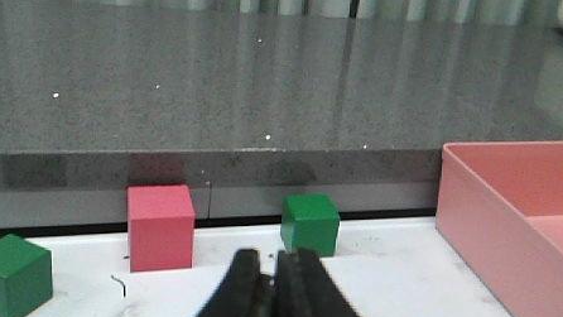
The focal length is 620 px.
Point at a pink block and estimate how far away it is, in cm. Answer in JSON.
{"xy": [159, 211], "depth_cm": 58.1}
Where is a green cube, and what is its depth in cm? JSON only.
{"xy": [8, 272], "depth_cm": 49.8}
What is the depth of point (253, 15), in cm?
119.0
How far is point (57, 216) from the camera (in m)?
0.630
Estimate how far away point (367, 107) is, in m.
0.801
